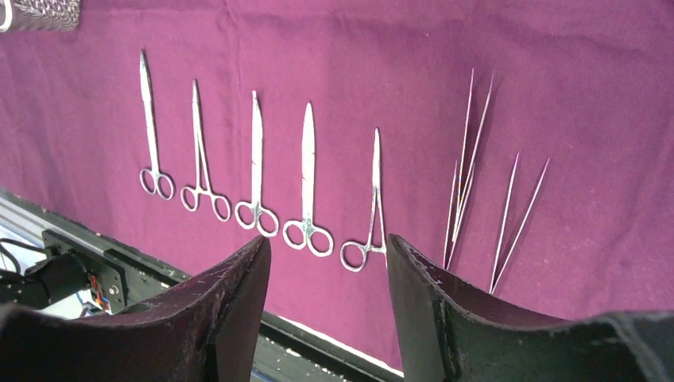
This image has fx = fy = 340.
Q: whether the surface at x=185, y=325 is farther from the viewer than the surface at x=418, y=261
A: no
Q: Work out how far the surface at x=640, y=245 is from the camera's viewpoint.
A: It's 20.4 cm away.
Q: Which has the larger distance to the camera, the surface at x=302, y=110 or the surface at x=172, y=176?
A: The surface at x=172, y=176 is the farther one.
Q: ok so the surface at x=588, y=55 and the surface at x=301, y=334, which one is further away from the camera in this shot
A: My answer is the surface at x=301, y=334.
